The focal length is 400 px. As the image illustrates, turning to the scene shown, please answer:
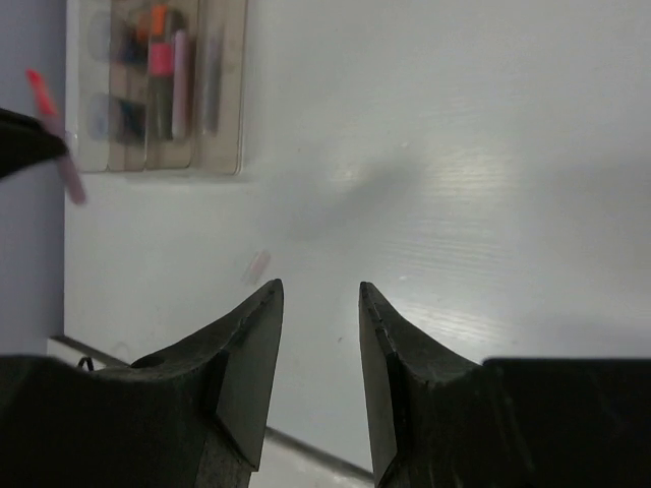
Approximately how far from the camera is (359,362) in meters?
0.35

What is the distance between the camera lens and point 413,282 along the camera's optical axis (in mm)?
318

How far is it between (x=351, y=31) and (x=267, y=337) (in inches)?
12.21

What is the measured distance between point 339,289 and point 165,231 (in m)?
0.27

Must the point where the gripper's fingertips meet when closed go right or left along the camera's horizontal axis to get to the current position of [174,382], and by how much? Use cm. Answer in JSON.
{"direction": "left", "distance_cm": 1.8}

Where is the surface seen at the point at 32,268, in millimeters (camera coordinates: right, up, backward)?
(-503, -45, -659)

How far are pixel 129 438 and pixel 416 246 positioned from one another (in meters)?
0.28

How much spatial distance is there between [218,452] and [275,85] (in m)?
0.38

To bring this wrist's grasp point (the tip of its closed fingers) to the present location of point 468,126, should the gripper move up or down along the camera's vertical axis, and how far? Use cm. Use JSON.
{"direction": "up", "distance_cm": 10.3}

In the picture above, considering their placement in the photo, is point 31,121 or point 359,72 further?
point 359,72

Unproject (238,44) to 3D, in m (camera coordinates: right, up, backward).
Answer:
(-0.101, 0.210, -0.421)

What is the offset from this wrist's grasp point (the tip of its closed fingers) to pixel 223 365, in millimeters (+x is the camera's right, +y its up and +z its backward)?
(-16, -5, 72)

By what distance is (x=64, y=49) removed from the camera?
0.68 metres

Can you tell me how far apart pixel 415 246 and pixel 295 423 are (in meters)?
0.21

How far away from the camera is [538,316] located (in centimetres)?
26.8

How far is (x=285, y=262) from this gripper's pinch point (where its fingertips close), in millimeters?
247

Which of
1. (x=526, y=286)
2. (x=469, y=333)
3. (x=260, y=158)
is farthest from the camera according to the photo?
(x=260, y=158)

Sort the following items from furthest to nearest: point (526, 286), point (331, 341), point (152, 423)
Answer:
point (331, 341)
point (526, 286)
point (152, 423)

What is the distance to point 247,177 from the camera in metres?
0.42

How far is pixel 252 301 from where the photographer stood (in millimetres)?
122

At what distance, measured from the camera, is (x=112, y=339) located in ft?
1.92

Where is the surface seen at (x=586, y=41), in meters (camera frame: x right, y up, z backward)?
(0.160, 0.127, -0.249)

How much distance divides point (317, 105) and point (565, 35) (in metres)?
0.20

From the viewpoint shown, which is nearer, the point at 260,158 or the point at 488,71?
the point at 488,71

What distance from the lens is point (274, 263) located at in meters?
0.40

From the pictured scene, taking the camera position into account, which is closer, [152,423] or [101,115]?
[152,423]

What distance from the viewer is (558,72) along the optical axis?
25.8 cm
